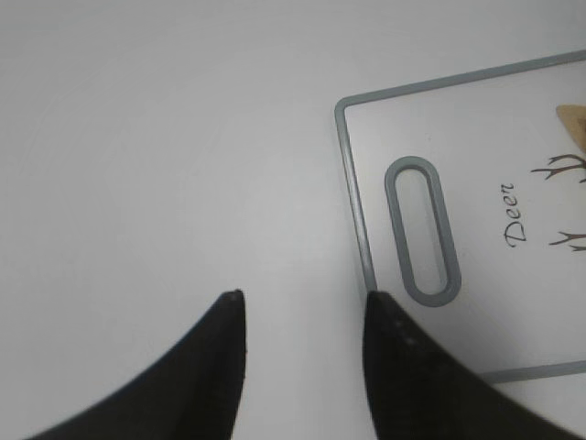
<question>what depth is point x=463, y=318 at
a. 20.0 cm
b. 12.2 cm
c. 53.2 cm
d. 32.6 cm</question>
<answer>d</answer>
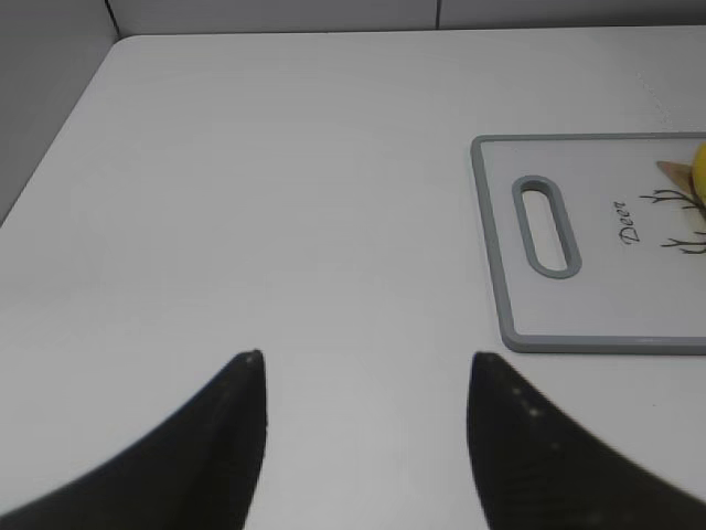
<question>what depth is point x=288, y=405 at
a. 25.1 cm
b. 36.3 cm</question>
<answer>b</answer>
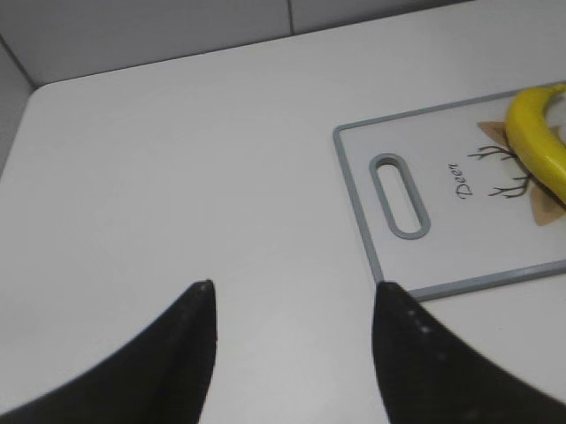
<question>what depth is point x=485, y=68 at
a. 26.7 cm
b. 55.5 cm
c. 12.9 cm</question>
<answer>b</answer>
